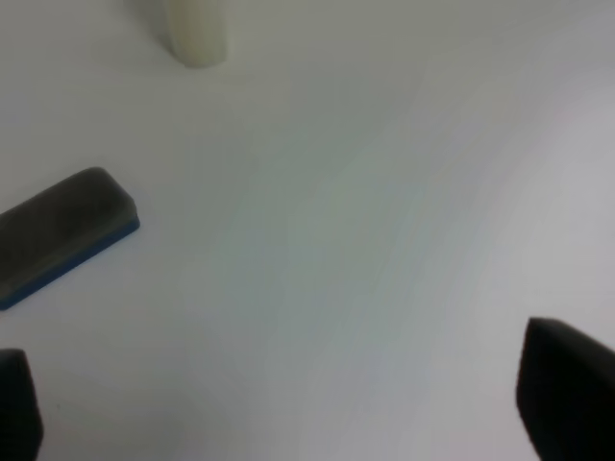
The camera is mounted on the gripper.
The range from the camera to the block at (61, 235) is 257 millimetres.
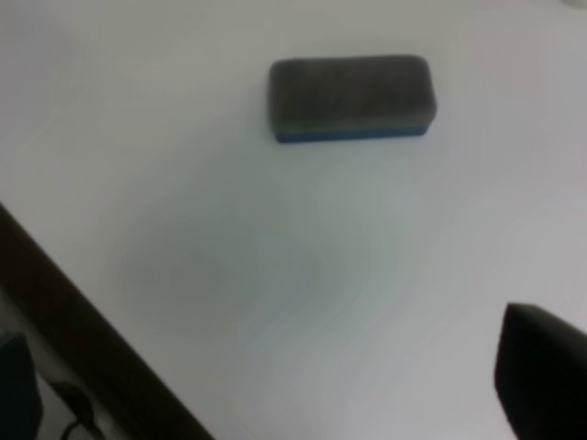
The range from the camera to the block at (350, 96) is 323 millimetres.
